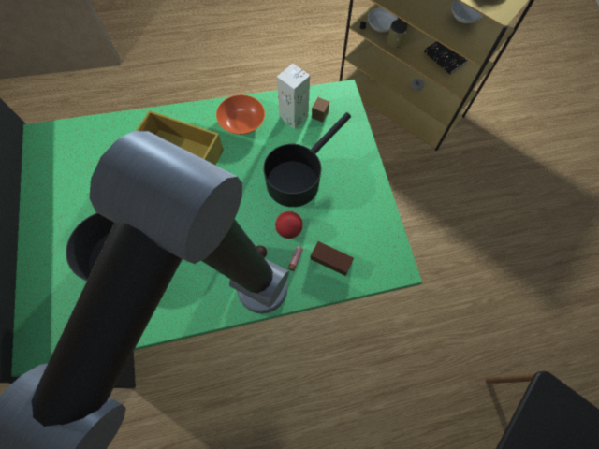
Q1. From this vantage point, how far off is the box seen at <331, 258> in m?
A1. Somewhere near 1.14 m.

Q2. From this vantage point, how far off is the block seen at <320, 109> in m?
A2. Somewhere near 1.32 m.

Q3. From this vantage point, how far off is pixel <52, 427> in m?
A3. Somewhere near 0.49 m.

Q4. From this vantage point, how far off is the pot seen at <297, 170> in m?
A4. Somewhere near 1.29 m.

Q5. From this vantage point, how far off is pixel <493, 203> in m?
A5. Somewhere near 2.19 m.

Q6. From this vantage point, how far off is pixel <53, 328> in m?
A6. Somewhere near 1.10 m.

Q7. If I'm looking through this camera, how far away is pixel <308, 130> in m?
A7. Close to 1.36 m.

